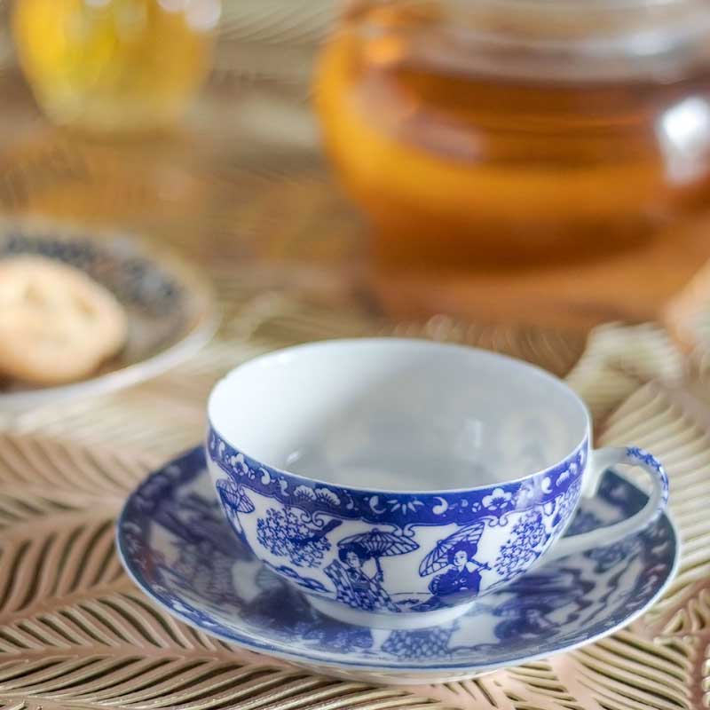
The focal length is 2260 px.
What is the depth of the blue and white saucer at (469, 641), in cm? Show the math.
Endpoints: (116, 553), (667, 585)
Actual span ~ 17.1 cm
Span in the image = sqrt((667 - 116)**2 + (585 - 553)**2) = 552 px
Depth = focal length * actual span / span in the image = 2260 * 17.1 / 552 = 70.0 cm
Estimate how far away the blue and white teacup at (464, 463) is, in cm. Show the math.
Endpoints: (220, 506), (659, 462)
Actual span ~ 13.9 cm
Span in the image = sqrt((659 - 220)**2 + (506 - 462)**2) = 441 px
Depth = focal length * actual span / span in the image = 2260 * 13.9 / 441 = 71.2 cm
